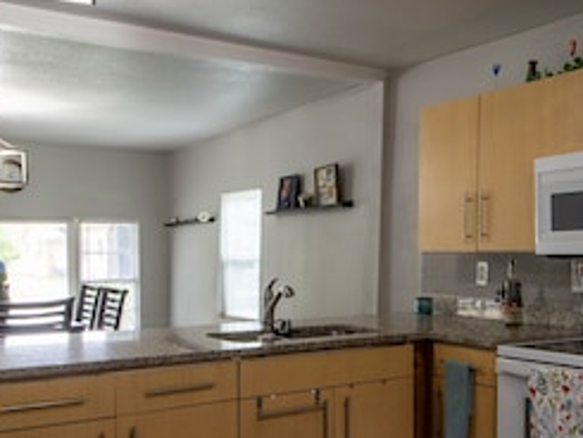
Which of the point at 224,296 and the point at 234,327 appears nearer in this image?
the point at 234,327

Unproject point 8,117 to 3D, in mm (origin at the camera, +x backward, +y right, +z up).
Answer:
(-6355, -2301, 806)

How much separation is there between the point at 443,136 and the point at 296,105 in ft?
7.23

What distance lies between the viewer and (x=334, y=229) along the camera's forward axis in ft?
16.7

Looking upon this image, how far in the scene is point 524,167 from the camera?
308 centimetres

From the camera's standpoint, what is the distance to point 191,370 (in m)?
2.56

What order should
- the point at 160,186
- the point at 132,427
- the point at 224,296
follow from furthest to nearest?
the point at 160,186, the point at 224,296, the point at 132,427

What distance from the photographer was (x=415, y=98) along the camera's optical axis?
4.43 metres

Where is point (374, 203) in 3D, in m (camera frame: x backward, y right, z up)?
(-4.58, 0.56, 0.09)

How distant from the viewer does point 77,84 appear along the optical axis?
508 cm

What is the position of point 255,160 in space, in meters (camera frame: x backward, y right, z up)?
(-6.29, -0.27, 0.48)

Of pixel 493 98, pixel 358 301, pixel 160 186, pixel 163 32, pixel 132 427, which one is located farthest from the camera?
pixel 160 186

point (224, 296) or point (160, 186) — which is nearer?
point (224, 296)

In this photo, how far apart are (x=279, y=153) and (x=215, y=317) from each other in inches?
81.8

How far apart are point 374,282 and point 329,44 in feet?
4.89

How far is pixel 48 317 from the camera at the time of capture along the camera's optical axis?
16.4 ft

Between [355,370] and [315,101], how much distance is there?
113 inches

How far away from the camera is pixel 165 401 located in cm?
250

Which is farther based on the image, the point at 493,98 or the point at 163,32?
the point at 163,32

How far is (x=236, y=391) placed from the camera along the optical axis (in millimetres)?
2639

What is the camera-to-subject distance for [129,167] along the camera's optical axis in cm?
813

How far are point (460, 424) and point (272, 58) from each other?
245 cm

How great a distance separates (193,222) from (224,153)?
40.1 inches
